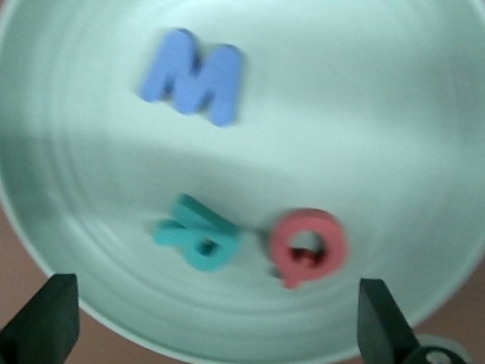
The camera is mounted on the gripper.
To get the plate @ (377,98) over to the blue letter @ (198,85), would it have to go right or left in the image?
left

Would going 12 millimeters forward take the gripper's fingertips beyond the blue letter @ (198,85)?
No

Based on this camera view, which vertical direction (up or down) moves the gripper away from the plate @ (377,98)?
down

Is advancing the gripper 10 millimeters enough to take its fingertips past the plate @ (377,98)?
No

